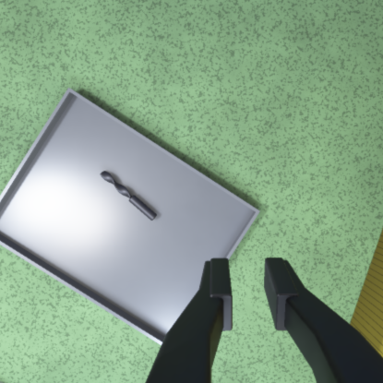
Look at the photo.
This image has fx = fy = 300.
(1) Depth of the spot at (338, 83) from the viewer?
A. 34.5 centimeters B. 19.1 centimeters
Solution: A. 34.5 centimeters
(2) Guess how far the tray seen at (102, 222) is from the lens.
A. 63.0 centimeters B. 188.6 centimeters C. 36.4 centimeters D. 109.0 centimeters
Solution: C. 36.4 centimeters
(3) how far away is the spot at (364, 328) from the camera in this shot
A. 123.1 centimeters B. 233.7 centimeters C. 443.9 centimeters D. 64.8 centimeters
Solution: D. 64.8 centimeters
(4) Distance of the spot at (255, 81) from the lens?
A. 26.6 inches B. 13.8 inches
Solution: B. 13.8 inches
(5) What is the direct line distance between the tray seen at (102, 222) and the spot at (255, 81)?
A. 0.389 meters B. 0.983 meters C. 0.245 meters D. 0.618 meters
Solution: C. 0.245 meters
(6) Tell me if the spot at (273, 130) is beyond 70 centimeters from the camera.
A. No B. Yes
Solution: A. No
